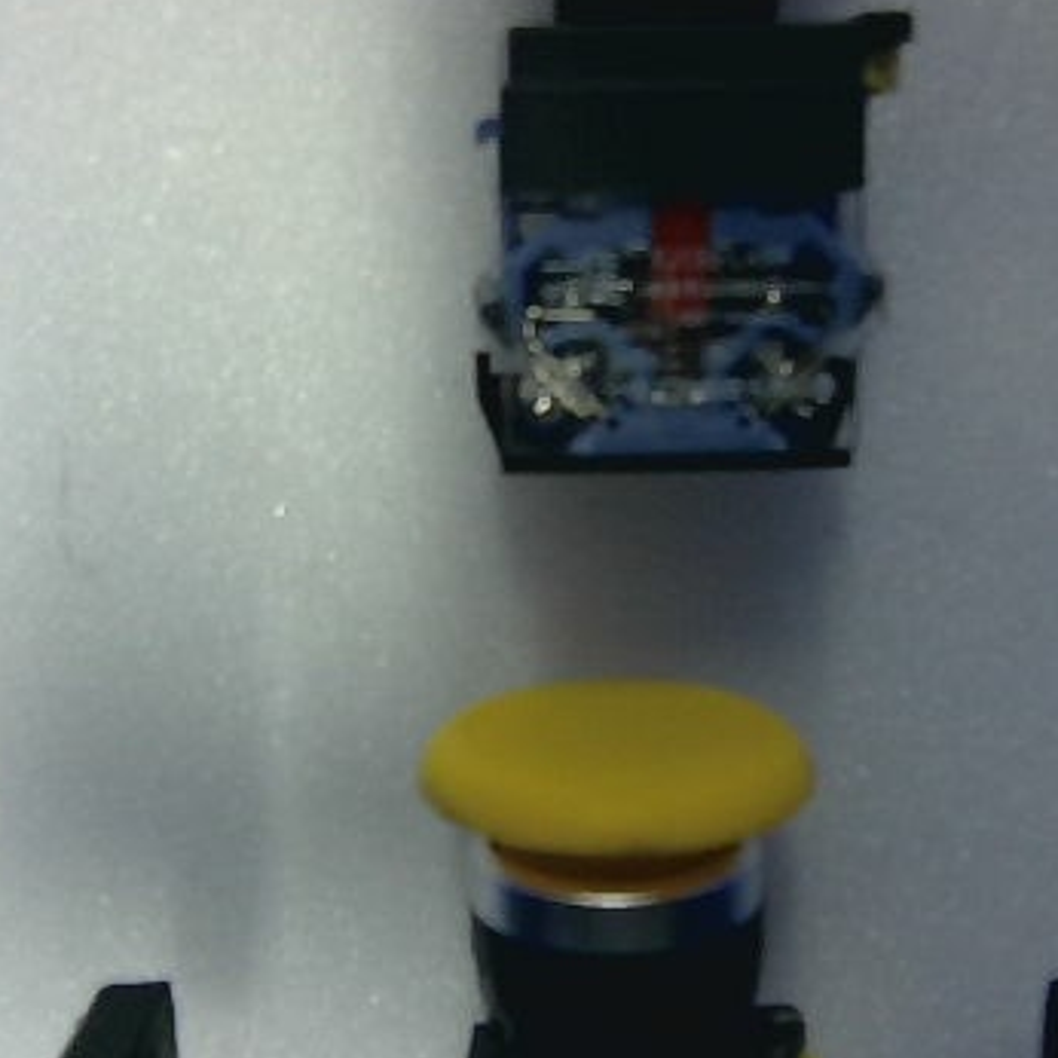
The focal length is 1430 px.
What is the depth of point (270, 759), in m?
0.179
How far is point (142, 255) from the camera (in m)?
0.172
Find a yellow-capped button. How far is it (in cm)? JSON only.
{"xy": [738, 778], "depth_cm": 15.1}
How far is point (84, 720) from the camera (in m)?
0.178
